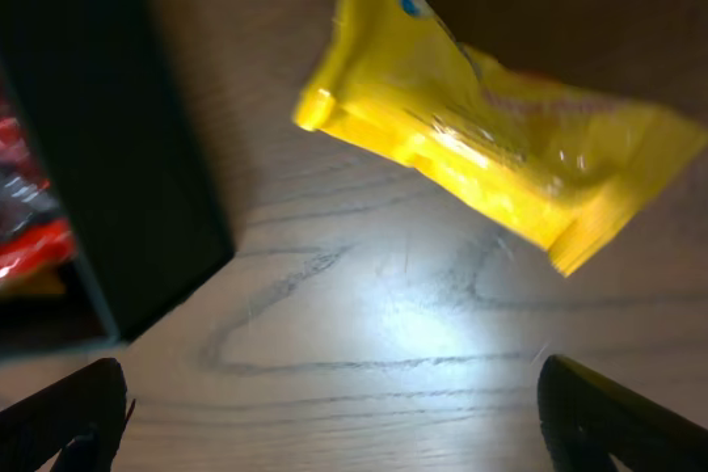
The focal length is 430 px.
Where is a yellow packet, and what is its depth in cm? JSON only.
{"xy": [556, 155], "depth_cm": 12.6}
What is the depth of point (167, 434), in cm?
26.1
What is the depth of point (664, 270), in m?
0.16
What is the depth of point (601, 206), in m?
0.13
